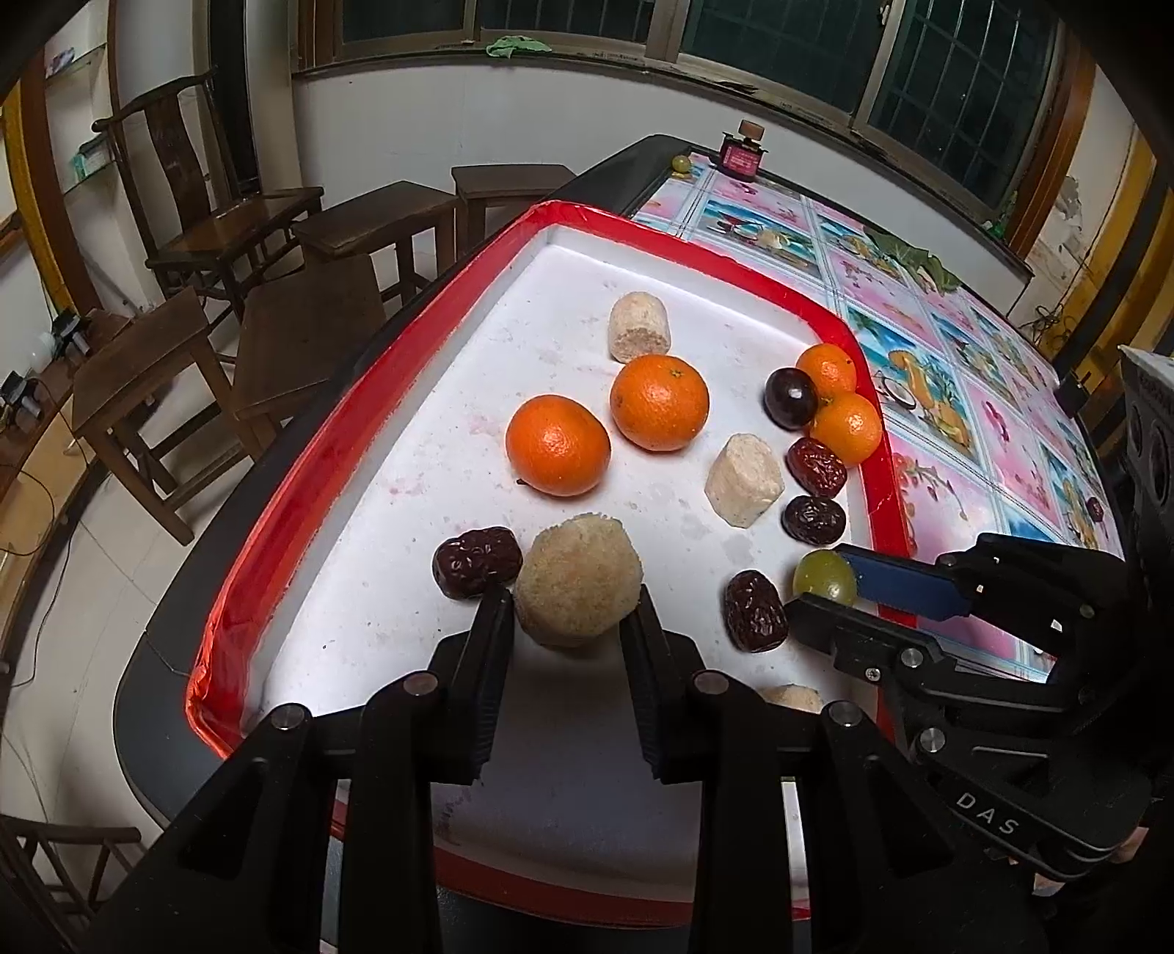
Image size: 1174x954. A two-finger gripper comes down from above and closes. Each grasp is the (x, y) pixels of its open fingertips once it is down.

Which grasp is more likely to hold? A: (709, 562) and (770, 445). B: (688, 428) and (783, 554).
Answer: A

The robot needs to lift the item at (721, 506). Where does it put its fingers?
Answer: [[670, 511], [785, 469]]

